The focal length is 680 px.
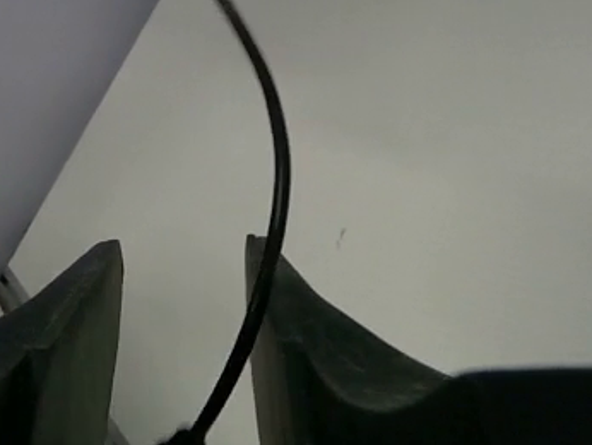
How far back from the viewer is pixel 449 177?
0.365m

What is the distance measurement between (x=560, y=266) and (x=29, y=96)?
62.8 cm

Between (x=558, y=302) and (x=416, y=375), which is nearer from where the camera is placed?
(x=416, y=375)

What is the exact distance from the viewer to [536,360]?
0.297 m

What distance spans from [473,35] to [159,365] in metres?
0.290

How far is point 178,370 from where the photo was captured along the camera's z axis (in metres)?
0.448

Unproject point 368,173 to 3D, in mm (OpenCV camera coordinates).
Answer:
(42, -29, 405)

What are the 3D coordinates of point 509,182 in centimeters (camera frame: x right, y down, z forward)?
(10.1, -2.0, 34.0)

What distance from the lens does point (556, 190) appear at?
0.321 metres

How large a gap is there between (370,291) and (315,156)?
11.2 centimetres

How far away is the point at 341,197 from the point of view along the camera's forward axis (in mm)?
412

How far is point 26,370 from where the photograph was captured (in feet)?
0.253

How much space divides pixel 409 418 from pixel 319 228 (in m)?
0.371

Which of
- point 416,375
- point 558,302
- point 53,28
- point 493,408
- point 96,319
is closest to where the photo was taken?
point 493,408

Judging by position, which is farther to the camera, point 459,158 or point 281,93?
point 281,93

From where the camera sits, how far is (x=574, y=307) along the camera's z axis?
29.6 centimetres

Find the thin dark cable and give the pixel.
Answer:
[281,146]

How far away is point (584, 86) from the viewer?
0.333 m
